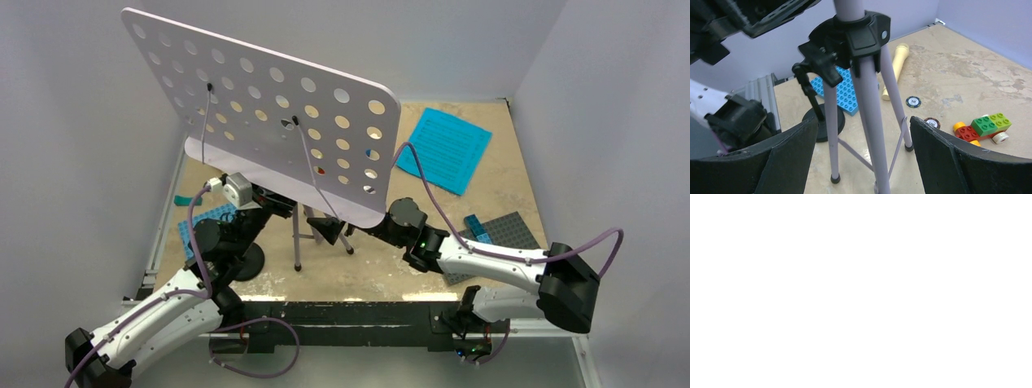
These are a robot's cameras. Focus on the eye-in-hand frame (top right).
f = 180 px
Could you tell me how far to the left or right the blue studded baseplate at (845,93) is from the fingers, in inches? No need to be exact. My estimate is 2 inches to the left.
How far should I advance the hand so its fingertips are level with the blue studded baseplate at (845,93), in inches? No need to be exact. Close to 11 inches.
The gripper tips — how far from the black leg hub at (859,36), in inches? No need to be exact. Distance is 3 inches.
